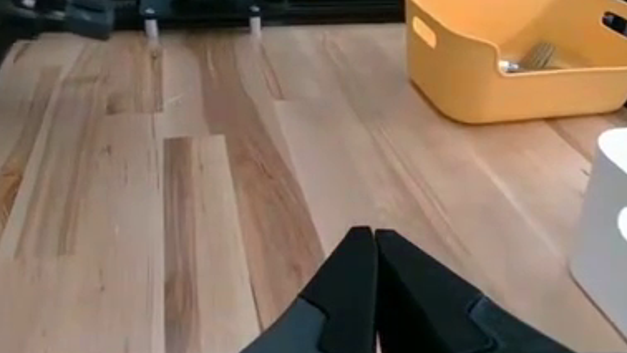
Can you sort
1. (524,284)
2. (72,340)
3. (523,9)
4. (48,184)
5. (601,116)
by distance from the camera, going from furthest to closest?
(523,9)
(601,116)
(48,184)
(524,284)
(72,340)

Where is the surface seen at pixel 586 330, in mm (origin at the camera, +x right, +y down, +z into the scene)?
(138, 78, 271)

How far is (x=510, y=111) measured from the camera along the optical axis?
429mm

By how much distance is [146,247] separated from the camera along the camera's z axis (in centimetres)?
30.7

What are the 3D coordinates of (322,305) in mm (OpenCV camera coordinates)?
(1, 17, 72)

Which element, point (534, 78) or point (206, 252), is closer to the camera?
point (206, 252)

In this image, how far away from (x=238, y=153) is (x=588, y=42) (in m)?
0.361

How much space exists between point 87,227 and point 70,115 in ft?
0.457

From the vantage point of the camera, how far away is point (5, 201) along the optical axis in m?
0.332

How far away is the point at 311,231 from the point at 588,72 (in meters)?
0.266

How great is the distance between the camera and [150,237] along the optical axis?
31.3cm

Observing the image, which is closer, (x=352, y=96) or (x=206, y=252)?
(x=206, y=252)

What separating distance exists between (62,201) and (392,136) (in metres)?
0.235

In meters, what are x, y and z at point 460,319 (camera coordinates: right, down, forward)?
(0.018, 0.018, 0.068)

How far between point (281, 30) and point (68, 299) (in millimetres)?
393

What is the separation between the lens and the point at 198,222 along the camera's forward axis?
12.82 inches

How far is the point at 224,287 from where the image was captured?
0.285 m

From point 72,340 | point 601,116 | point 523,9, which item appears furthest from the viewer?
point 523,9

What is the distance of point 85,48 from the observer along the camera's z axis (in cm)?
52.1

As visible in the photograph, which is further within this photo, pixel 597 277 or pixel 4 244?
pixel 4 244

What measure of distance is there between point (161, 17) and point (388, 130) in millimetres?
274

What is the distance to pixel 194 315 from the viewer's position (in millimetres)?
269

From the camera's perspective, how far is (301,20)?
605 millimetres
